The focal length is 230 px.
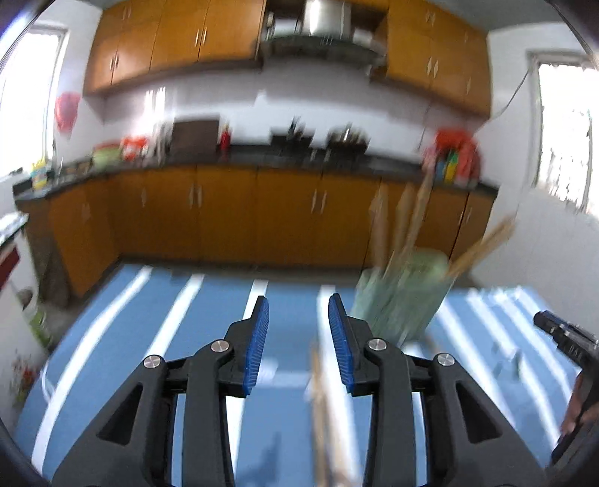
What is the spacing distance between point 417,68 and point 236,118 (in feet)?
4.82

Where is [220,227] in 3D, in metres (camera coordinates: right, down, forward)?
(-0.495, -0.102, 1.406)

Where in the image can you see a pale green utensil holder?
(400, 295)

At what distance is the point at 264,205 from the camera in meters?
1.37

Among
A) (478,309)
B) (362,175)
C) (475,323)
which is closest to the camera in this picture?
(475,323)

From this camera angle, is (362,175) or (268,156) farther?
(268,156)

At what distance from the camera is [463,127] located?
5.476ft

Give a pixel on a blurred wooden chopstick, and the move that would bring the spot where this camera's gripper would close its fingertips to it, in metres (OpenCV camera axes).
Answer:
[321,412], offset (0.028, 0.171, 0.096)

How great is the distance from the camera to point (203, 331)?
32.5 centimetres

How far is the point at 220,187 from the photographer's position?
1.30 meters

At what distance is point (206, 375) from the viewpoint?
0.200 ft

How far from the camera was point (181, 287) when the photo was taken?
41.3 centimetres

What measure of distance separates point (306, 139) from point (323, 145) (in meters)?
0.39

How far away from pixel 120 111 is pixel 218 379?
98.95 inches

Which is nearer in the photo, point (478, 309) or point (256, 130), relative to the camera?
point (478, 309)

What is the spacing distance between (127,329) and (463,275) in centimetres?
229.7

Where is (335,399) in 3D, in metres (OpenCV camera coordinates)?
(0.047, 0.200, 0.245)

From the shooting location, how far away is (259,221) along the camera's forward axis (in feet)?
4.63

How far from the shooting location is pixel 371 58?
1.19 metres
